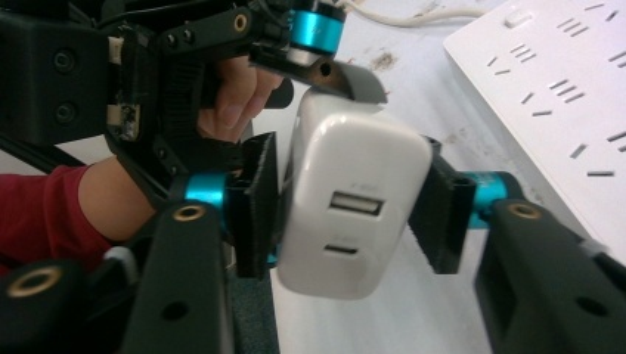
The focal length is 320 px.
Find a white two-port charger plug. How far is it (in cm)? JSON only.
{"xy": [359, 158], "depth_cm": 8.3}
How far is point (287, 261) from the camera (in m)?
0.106
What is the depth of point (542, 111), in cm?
15.3
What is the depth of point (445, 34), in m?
0.288
